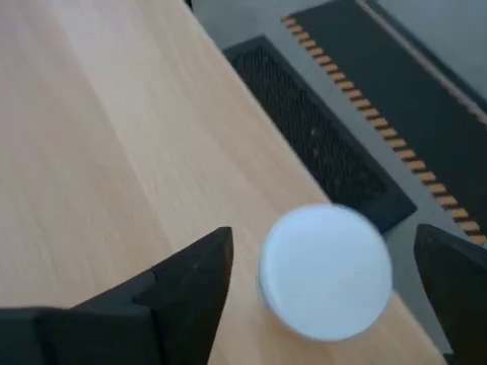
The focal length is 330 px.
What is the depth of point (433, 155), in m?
1.449
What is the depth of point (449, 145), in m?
1.485
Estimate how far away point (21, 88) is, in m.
0.207
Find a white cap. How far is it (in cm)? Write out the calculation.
Location: (324, 270)
Edge pixels: (325, 204), (325, 340)
Span in pixels = 340 − 204 = 136 px
Physical span ≈ 4.3 cm
Distance from the camera = focal length × physical span ÷ span in pixels = 330 × 4.3 ÷ 136 = 10.4 cm
